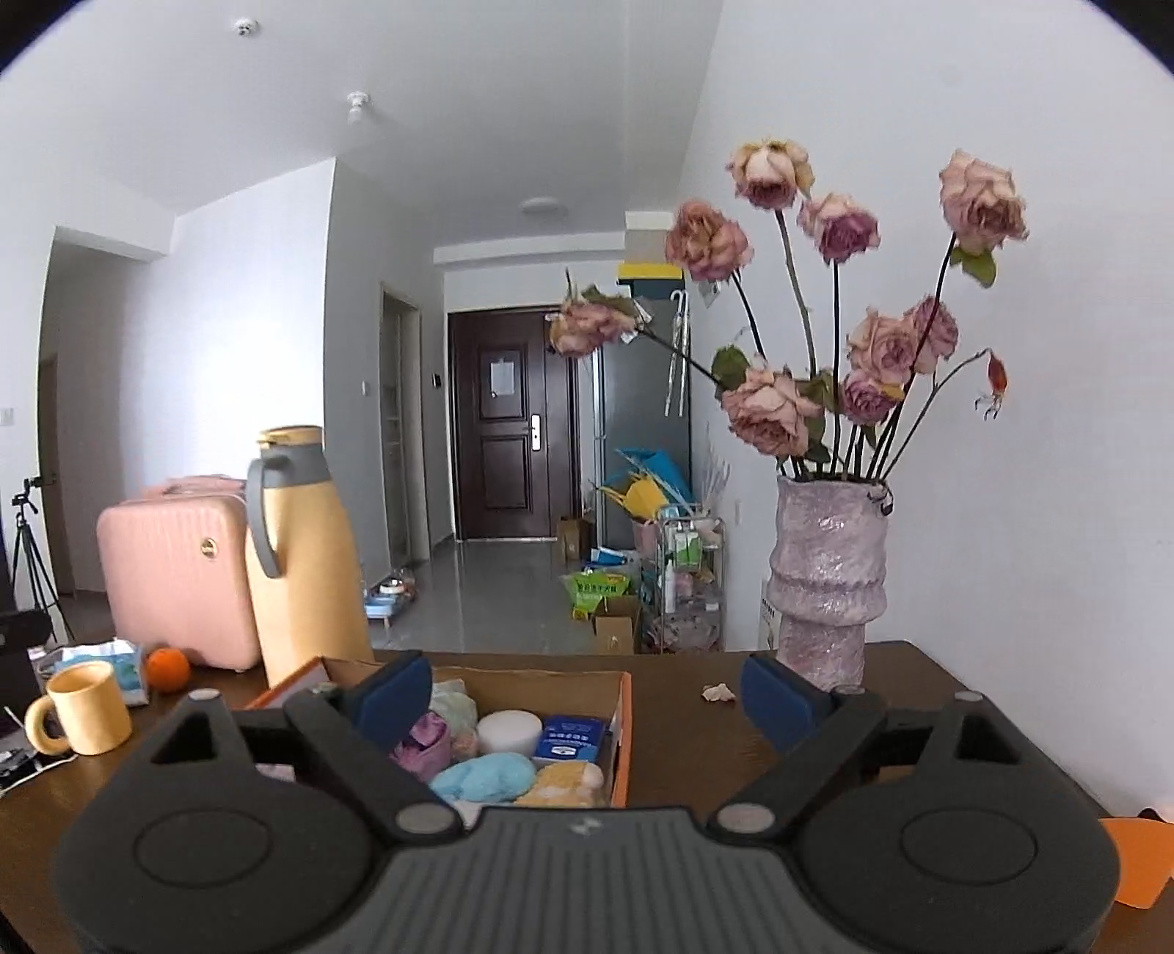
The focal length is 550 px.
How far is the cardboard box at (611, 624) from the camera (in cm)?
227.2
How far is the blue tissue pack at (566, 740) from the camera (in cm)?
48.0
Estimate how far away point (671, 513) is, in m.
2.376
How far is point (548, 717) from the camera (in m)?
0.504
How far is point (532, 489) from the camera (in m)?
4.888
